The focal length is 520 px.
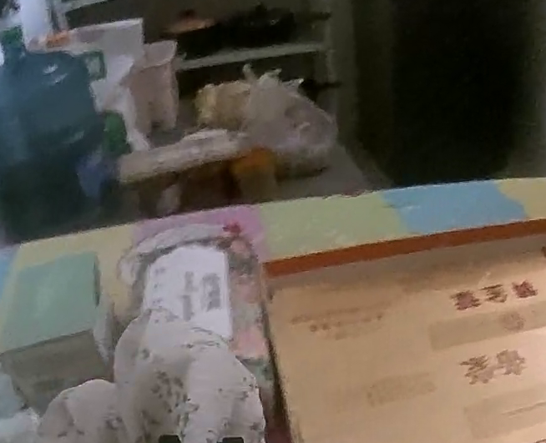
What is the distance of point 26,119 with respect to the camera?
0.909 m

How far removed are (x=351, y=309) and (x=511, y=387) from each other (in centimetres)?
12.9

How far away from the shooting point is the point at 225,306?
302 millimetres

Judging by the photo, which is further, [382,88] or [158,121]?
[382,88]

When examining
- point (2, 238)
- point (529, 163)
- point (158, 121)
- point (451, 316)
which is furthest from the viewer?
point (529, 163)

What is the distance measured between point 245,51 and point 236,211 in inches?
62.56

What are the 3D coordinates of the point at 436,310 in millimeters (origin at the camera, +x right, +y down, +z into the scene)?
(121, 62, 363)

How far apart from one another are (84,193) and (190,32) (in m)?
1.112

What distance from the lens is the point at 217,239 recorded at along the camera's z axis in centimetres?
36.8

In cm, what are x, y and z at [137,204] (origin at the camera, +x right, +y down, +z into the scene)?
(-28.3, -3.9, 106.3)

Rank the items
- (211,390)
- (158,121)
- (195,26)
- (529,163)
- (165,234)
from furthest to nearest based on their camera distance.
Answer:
(529,163) > (195,26) > (158,121) > (165,234) > (211,390)

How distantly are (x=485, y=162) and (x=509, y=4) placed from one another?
68.8 cm

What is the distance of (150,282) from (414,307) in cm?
19.0

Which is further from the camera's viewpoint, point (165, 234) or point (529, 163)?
point (529, 163)

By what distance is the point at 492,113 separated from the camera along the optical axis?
1980 mm

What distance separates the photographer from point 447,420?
0.283 meters

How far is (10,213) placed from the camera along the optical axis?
1.006 meters

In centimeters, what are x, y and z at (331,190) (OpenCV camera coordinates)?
(12.5, -6.7, 109.2)

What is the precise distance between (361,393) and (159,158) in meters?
0.836

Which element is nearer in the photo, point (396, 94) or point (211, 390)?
point (211, 390)

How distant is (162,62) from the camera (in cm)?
136.9

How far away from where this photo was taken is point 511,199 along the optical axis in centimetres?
49.6

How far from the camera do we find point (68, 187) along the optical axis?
997 mm
